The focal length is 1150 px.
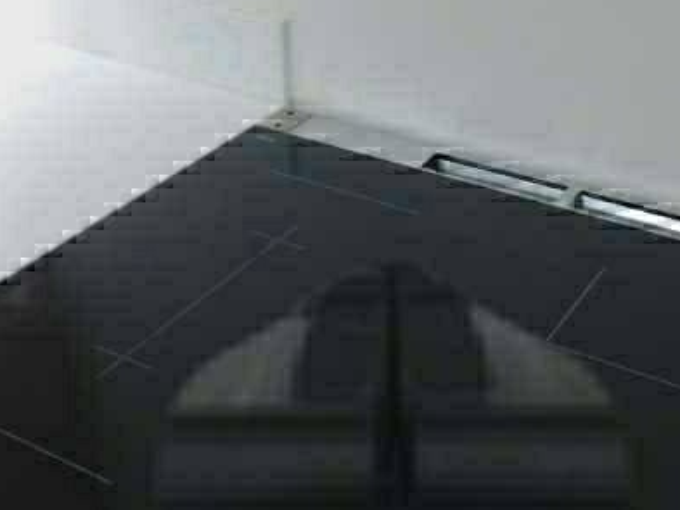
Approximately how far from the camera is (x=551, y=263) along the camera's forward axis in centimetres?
90.9

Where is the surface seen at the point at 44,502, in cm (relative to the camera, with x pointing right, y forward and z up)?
(-17.4, 69.7, -14.7)

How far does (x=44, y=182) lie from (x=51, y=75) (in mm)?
254

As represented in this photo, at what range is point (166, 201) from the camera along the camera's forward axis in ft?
3.330

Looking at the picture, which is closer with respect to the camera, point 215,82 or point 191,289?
point 191,289

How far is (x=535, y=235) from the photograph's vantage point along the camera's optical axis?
94.5 cm

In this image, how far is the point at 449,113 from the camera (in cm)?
106.6

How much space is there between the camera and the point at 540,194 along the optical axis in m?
1.007

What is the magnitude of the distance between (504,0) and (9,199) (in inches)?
18.31

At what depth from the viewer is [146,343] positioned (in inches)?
32.86

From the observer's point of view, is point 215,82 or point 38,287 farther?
point 215,82

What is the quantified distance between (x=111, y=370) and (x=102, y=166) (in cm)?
32.6

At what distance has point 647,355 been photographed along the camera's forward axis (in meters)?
0.803

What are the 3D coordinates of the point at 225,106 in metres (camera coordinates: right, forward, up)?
(-0.117, 1.196, 0.153)

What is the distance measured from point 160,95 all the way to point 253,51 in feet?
0.404

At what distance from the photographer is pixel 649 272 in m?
0.891

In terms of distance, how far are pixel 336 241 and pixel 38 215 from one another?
0.862ft

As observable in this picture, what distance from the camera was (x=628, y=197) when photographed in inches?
39.02

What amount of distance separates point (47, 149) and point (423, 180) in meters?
0.365

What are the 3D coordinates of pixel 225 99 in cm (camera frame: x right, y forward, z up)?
(-11.8, 120.7, 16.1)
